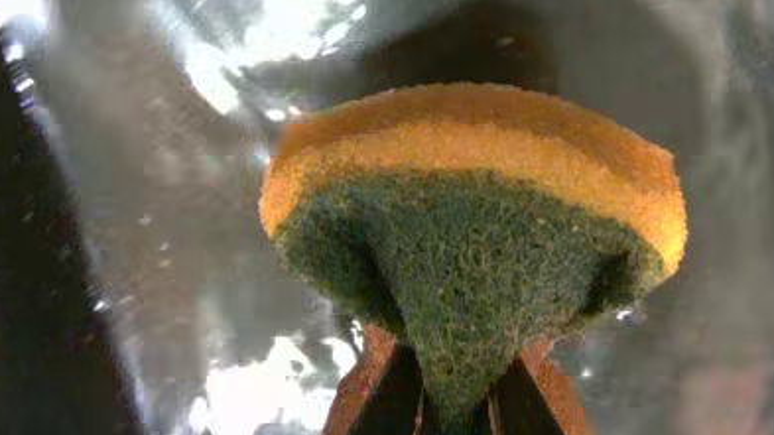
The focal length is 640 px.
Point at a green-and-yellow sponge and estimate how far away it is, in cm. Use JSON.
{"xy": [473, 209], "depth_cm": 7.7}
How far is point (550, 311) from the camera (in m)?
0.082
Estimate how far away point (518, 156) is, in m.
0.076
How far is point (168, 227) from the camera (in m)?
0.143
